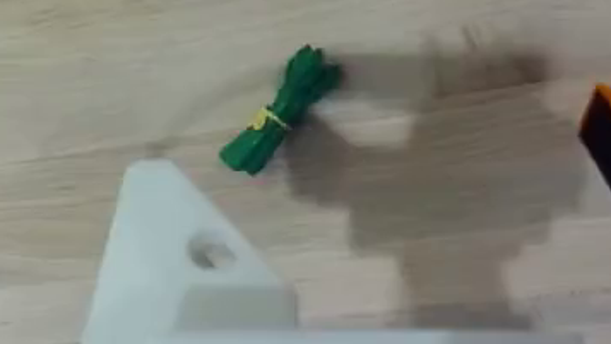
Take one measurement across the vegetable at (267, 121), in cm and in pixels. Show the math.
Actual size ≈ 10.3 cm
Opposite edges: (227, 167), (325, 57)
Size in pixels = √((325 - 227)² + (167 - 57)²) = 147 px
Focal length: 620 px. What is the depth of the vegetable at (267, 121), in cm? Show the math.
Depth = focal length · actual size / size in pixels = 620 · 10.3 / 147 = 43.4 cm
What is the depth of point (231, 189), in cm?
44.4
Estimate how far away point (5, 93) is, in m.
0.48
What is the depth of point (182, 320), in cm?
11.7
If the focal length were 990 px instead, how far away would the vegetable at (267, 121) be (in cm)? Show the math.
Depth = focal length · actual size / size in pixels = 990 · 10.3 / 147 = 69.4 cm
